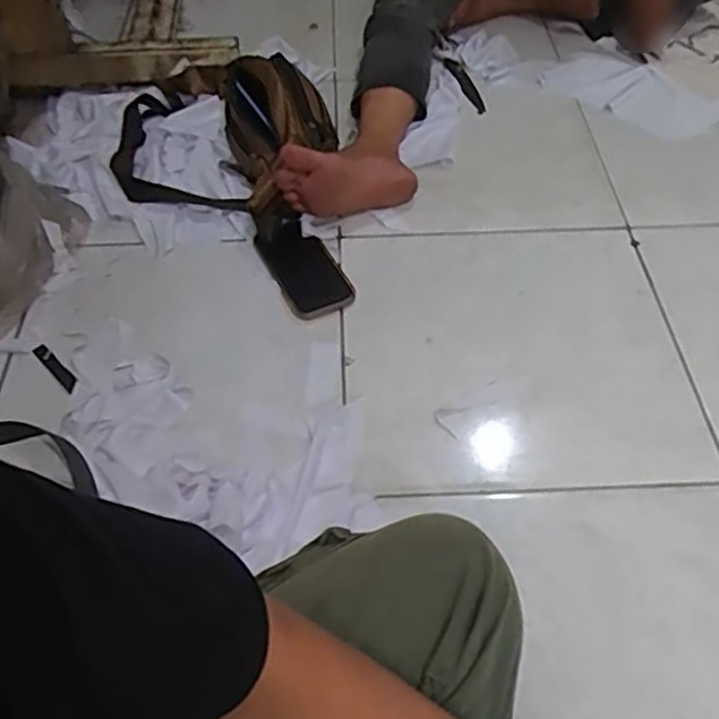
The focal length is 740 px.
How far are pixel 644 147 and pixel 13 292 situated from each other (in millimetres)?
926

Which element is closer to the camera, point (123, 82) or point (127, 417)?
point (127, 417)

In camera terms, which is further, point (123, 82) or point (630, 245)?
point (123, 82)

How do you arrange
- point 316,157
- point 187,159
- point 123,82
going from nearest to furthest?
point 316,157, point 187,159, point 123,82

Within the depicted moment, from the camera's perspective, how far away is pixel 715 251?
975 mm

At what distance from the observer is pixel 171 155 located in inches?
42.15

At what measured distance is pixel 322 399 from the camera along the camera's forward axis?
0.843m

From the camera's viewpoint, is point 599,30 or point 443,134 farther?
point 599,30

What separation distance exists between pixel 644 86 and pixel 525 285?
0.513 meters

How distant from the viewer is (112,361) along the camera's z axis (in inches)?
34.15

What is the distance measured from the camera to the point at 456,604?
0.493 meters

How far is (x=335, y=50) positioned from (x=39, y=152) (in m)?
0.528

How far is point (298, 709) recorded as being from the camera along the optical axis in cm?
40.9

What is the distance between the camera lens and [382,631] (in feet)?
1.592

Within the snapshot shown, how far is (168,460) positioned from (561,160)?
72.2 centimetres

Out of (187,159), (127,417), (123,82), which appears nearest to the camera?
(127,417)

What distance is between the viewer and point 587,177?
107.1 centimetres

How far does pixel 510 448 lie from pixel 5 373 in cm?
59.8

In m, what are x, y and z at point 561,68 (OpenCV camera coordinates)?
(0.337, -0.487, 1.224)

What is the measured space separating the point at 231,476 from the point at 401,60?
0.773 m

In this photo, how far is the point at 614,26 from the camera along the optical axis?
1.276m

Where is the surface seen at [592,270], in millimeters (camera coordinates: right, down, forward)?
(296, -114, 937)

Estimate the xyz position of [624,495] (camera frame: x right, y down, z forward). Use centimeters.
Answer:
(26.9, 13.8, 75.4)
